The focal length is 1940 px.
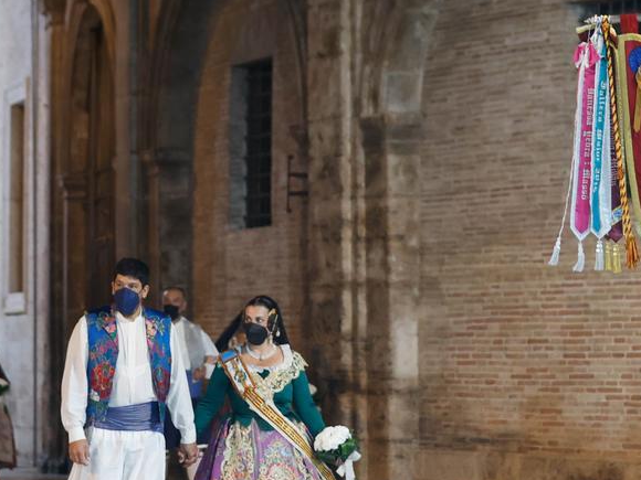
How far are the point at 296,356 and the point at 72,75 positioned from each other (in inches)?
569

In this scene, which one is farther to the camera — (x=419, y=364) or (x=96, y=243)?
(x=96, y=243)

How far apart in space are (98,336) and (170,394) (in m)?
0.52

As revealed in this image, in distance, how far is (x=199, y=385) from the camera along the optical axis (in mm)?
17420

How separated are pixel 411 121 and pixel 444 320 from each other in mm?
1838

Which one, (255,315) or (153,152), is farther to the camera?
(153,152)

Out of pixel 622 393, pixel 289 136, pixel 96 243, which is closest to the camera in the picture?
pixel 622 393

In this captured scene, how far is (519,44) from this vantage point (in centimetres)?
1687

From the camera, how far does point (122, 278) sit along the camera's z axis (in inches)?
414

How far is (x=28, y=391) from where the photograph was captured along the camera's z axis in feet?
85.7

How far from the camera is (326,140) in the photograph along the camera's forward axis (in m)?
18.1

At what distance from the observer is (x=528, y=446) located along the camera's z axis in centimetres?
1659

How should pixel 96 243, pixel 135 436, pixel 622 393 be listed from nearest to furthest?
pixel 135 436
pixel 622 393
pixel 96 243

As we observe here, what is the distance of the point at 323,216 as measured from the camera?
18136mm

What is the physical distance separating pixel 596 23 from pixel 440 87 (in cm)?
908

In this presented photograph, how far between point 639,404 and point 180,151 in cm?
794

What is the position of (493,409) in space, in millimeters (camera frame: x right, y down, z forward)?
(1525, 1502, 17014)

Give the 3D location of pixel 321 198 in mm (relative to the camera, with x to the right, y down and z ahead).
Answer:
(6, -393, 18156)

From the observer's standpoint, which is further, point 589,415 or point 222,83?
point 222,83

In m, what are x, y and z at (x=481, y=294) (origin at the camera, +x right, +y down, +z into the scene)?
(1.43, 0.48, 17.20)

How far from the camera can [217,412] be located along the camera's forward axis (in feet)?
35.3

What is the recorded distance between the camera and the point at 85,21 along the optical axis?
24.5 metres

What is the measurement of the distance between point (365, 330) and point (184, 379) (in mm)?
7273
